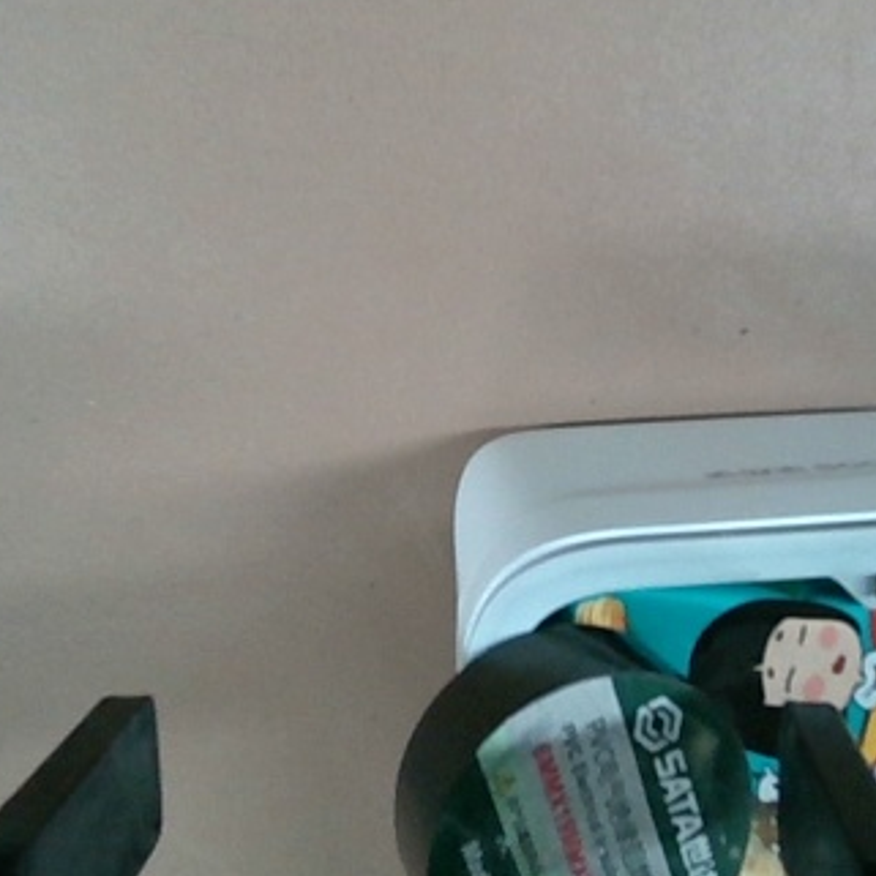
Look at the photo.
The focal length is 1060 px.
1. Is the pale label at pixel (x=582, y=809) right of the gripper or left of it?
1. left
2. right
2
